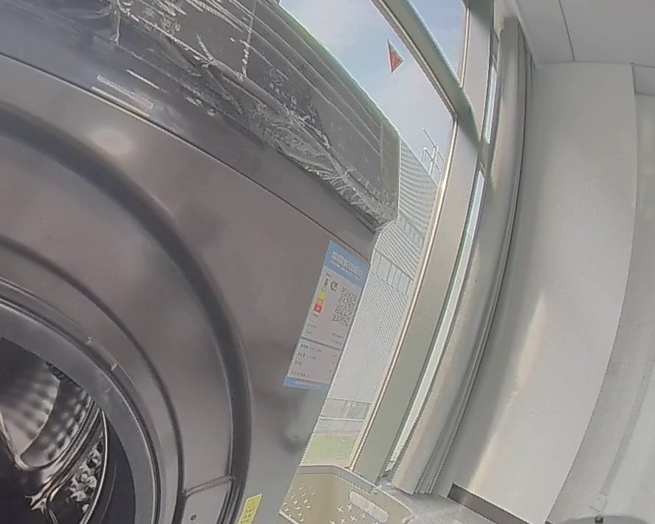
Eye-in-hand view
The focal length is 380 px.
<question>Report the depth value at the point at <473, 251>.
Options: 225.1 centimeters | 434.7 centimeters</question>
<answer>225.1 centimeters</answer>
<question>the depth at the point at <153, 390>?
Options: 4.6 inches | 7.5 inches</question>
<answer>7.5 inches</answer>
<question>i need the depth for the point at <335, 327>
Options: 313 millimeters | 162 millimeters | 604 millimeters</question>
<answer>313 millimeters</answer>
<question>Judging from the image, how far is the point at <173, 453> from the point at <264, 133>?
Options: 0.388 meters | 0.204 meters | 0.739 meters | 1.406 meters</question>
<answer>0.204 meters</answer>
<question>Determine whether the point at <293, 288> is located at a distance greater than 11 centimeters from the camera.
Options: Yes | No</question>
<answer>Yes</answer>
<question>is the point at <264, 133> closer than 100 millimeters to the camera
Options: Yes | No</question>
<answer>No</answer>
